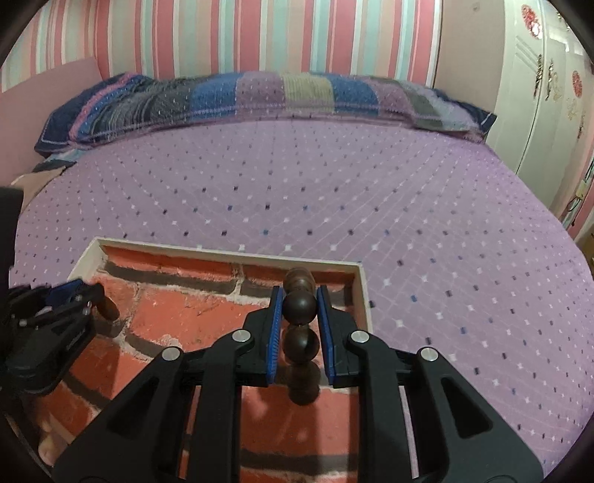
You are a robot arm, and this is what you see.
what is distance of point column 312, row 165 to the camera
Options: 93.1 cm | 43.1 cm
Answer: 43.1 cm
I'd like to know the distance between point column 423, row 167 and point column 250, row 366.
Options: 179.6 cm | 99.5 cm | 55.2 cm
Answer: 55.2 cm
For point column 408, row 85 and point column 250, row 366, whose distance to the camera is larger?
Options: point column 408, row 85 | point column 250, row 366
Answer: point column 408, row 85
I'd like to know the distance between point column 408, row 85 and point column 312, row 165.
Options: 98.4 cm | 176.1 cm
Answer: 98.4 cm
